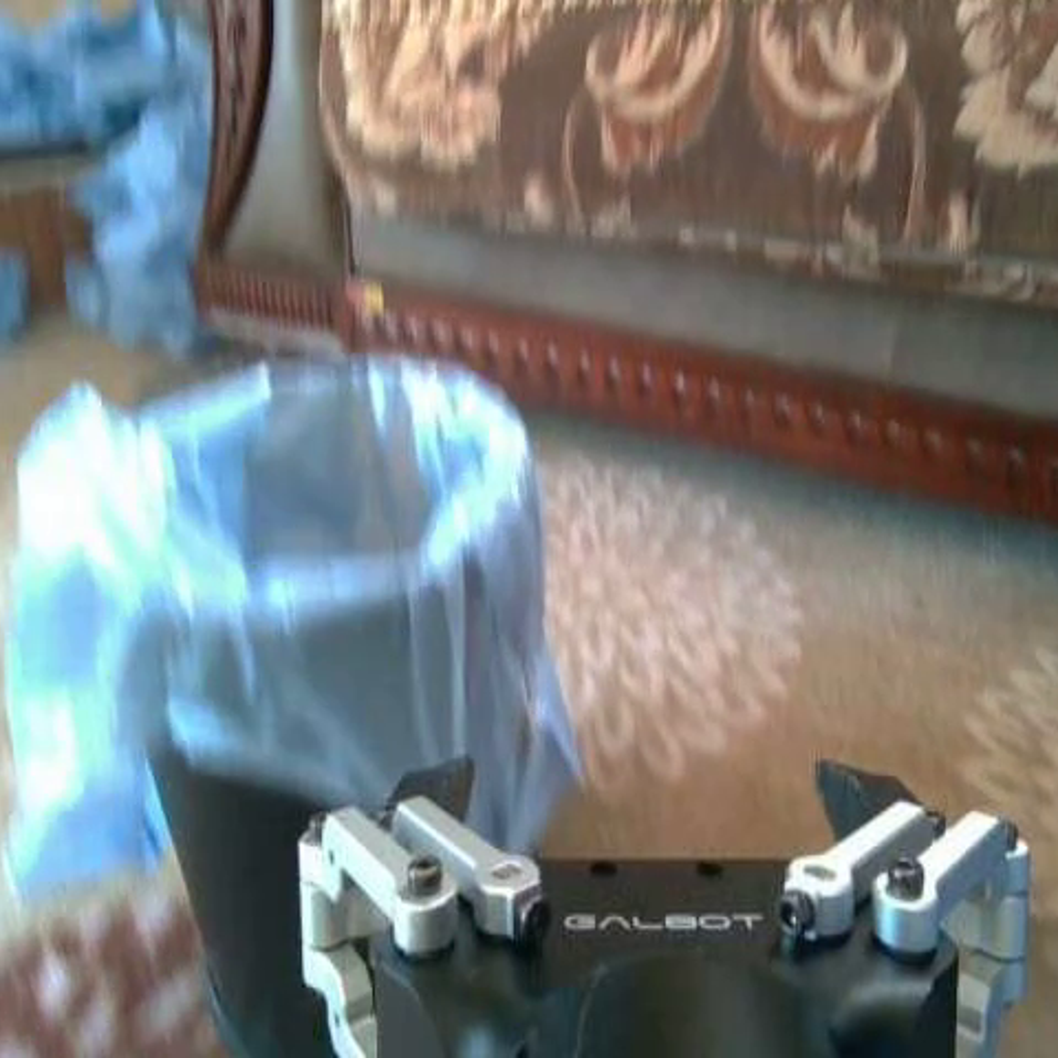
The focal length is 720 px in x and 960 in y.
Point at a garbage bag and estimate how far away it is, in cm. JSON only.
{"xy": [338, 516], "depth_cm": 46.9}
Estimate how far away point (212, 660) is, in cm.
30.2
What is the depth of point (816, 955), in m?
0.12
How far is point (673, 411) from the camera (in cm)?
84.2
